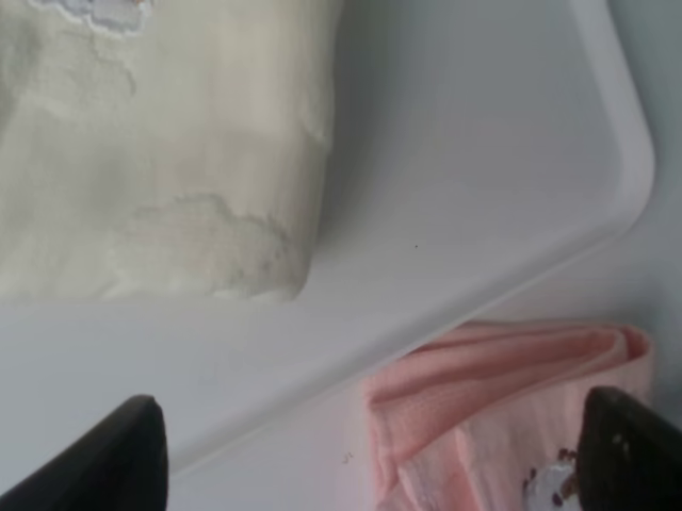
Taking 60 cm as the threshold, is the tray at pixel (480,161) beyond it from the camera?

No.

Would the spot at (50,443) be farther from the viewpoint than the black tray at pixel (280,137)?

Not in view.

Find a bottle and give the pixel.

No bottle in view.

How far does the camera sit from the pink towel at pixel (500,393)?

About 27.7 cm.

